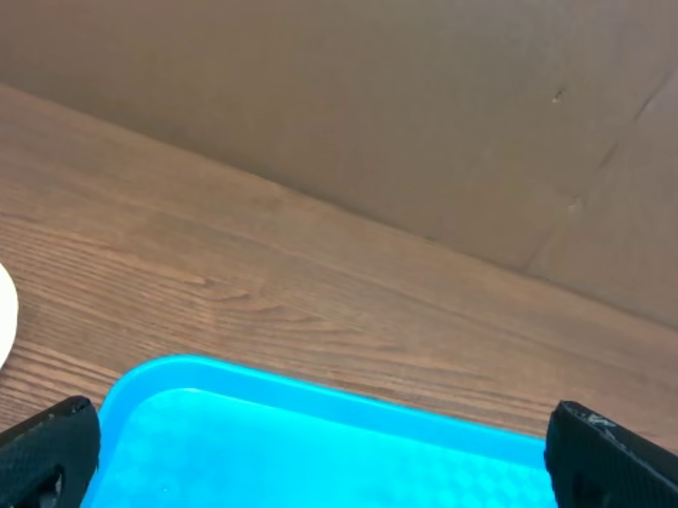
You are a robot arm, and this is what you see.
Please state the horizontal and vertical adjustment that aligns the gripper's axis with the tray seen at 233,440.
Left: 53 mm and down: 144 mm.

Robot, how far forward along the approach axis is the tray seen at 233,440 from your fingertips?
About 127 mm.

